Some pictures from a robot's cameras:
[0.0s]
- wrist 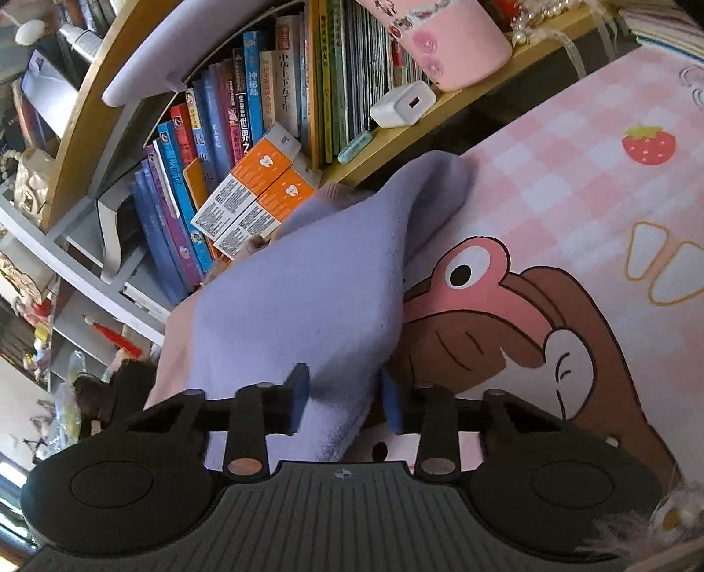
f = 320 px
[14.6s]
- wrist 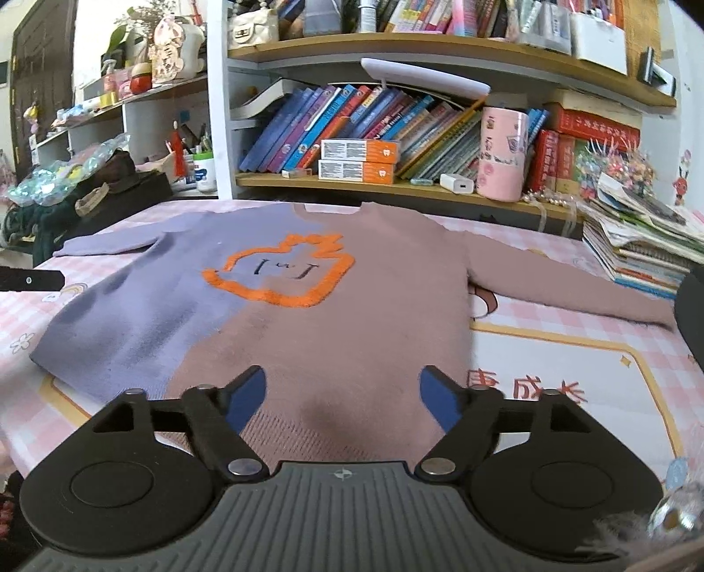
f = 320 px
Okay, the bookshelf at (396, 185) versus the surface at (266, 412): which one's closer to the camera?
the surface at (266, 412)

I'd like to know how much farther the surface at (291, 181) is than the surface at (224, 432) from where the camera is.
about 57.3 centimetres

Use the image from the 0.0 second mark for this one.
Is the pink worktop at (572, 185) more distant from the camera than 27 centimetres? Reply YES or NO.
NO

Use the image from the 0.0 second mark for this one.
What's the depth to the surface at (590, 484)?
about 4.1 centimetres

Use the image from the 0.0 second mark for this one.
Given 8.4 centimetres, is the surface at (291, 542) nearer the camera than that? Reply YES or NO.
YES

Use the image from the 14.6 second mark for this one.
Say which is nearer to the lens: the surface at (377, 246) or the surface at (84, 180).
the surface at (377, 246)

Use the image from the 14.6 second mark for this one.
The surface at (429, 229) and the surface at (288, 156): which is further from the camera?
the surface at (288, 156)

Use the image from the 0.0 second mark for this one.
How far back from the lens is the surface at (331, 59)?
about 27.2 centimetres

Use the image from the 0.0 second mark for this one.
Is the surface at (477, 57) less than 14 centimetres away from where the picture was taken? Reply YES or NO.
NO

